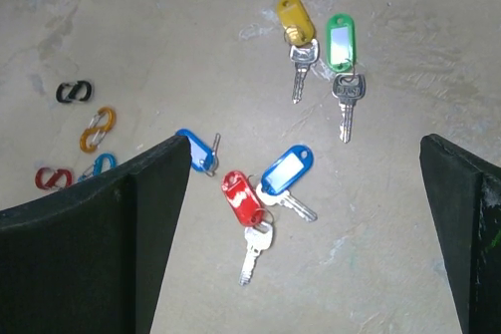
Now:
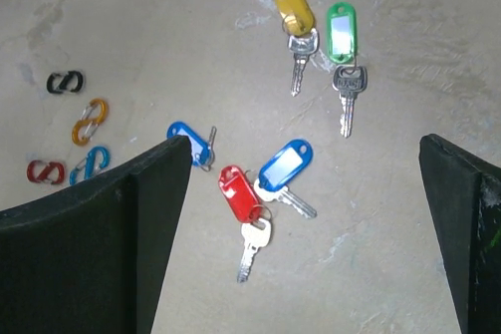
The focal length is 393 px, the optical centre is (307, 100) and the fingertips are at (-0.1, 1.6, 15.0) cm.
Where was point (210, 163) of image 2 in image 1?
[214, 169]
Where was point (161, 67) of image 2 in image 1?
[167, 76]
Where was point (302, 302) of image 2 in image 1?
[303, 304]
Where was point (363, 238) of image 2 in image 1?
[362, 240]
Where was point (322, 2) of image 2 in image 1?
[322, 14]
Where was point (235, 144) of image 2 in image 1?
[238, 150]
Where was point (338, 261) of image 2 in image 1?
[338, 263]
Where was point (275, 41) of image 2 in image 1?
[277, 51]
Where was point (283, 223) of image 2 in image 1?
[284, 227]
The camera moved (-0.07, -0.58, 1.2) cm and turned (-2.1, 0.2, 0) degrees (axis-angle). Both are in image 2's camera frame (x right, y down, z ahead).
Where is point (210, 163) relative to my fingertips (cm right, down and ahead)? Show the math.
Same point in image 1: (214, 169)
Lens distortion: small
Without the rotation = (214, 169) rotated by (2.1, -0.2, 0) degrees = (213, 154)
Shift in y = 154 - 163 = -9 px, too small to triangulate
Depth ≈ 32.0 cm
Right of the camera = (x - centre x) · depth / focal length = (210 - 307) · 32.0 / 393 = -7.9 cm
Down from the camera = (y - centre y) · depth / focal length = (163 - 100) · 32.0 / 393 = 5.1 cm
Offset = (right, down, depth) - fingertips = (-7.9, 5.1, 32.0) - (-0.1, 1.6, 15.0) = (-7.8, 3.5, 17.0) cm
Between the fingers? no
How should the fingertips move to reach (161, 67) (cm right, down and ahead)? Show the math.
Same point in image 1: (167, 76)
Lens distortion: small
Without the rotation = (167, 76) rotated by (2.1, -0.2, 0) degrees = (165, 61)
Shift in y = 61 - 67 = -6 px, too small to triangulate
Depth ≈ 35.6 cm
Right of the camera = (x - centre x) · depth / focal length = (161 - 307) · 35.6 / 393 = -13.2 cm
Down from the camera = (y - centre y) · depth / focal length = (67 - 100) · 35.6 / 393 = -3.0 cm
Offset = (right, down, depth) - fingertips = (-13.2, -3.0, 35.6) - (-0.1, 1.6, 15.0) = (-13.1, -4.6, 20.6) cm
Between the fingers? no
